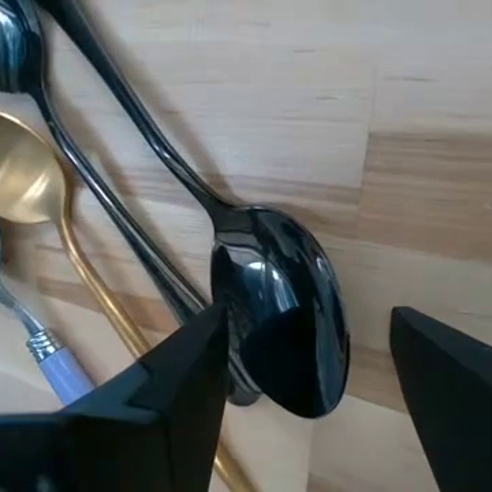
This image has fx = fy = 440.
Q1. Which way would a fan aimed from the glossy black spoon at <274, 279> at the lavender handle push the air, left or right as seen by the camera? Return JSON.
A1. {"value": "left"}

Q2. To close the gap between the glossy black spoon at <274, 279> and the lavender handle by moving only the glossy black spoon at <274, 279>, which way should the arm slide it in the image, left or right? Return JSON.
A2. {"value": "left"}

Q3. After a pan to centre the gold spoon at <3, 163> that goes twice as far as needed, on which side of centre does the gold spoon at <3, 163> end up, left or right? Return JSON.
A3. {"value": "right"}

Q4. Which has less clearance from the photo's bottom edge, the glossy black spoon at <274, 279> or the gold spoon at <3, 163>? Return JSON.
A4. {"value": "the glossy black spoon"}

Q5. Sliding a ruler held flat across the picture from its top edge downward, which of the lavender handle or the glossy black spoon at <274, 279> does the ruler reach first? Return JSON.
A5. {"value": "the glossy black spoon"}

